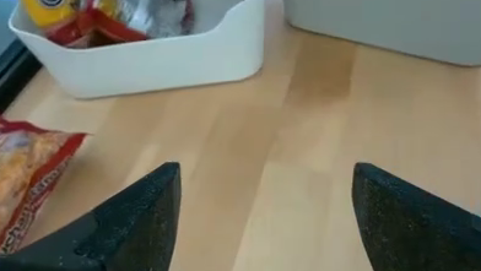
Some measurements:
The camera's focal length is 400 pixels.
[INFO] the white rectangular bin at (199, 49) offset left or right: 3.3 cm left
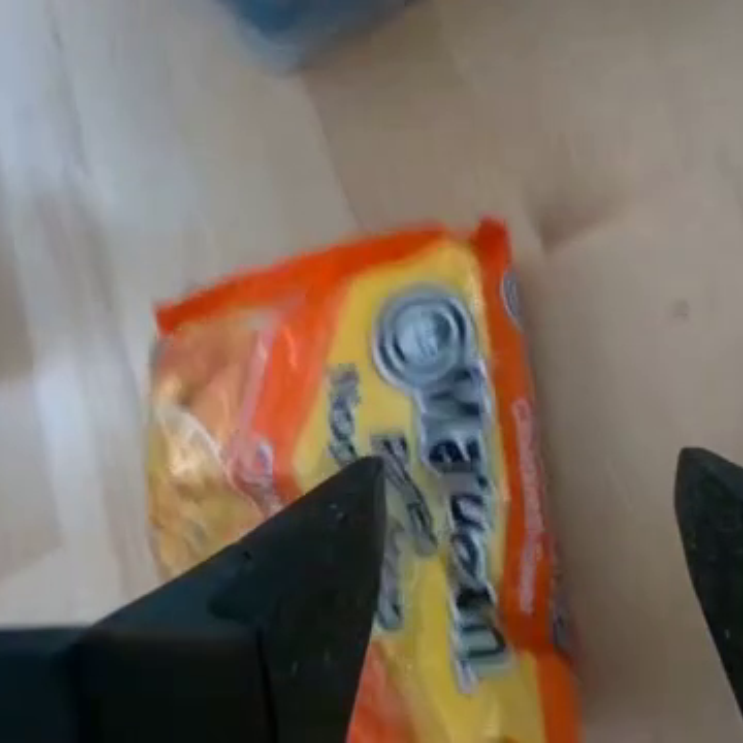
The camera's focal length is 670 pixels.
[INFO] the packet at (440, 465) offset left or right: 1.7 cm left
